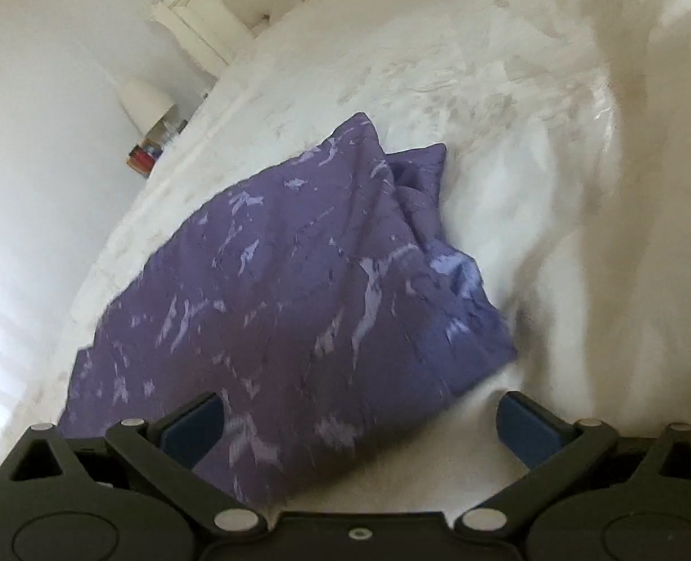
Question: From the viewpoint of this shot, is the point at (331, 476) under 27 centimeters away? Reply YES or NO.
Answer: YES

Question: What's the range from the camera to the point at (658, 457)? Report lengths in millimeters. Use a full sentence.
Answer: The point at (658, 457) lies at roughly 61 millimeters from the camera.

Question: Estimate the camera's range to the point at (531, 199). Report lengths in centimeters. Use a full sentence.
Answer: In this image, the depth of the point at (531, 199) is roughly 17.6 centimeters.

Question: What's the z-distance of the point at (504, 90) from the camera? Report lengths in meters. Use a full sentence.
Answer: From the lens, the point at (504, 90) is about 0.235 meters away.

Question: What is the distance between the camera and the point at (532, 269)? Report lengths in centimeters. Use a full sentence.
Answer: Relative to the camera, the point at (532, 269) sits at a depth of 15.5 centimeters.

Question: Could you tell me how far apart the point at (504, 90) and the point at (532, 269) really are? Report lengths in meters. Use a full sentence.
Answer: The Euclidean distance from the point at (504, 90) to the point at (532, 269) measures 0.144 meters.

